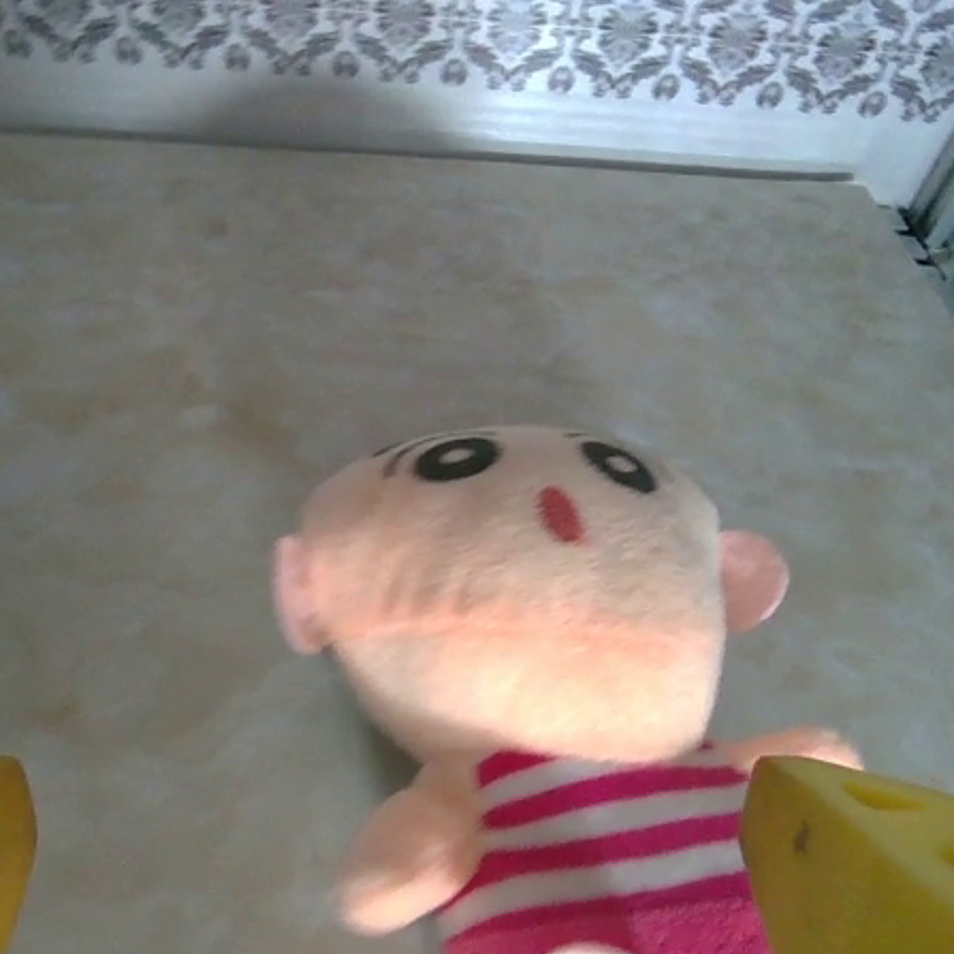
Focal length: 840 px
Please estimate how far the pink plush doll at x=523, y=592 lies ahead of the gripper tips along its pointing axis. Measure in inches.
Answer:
That'd be 3.5 in.
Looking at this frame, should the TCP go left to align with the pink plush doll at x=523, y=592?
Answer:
no
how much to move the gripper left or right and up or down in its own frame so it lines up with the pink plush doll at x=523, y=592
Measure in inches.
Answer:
You'd move 1.2 in right and 1.2 in down.
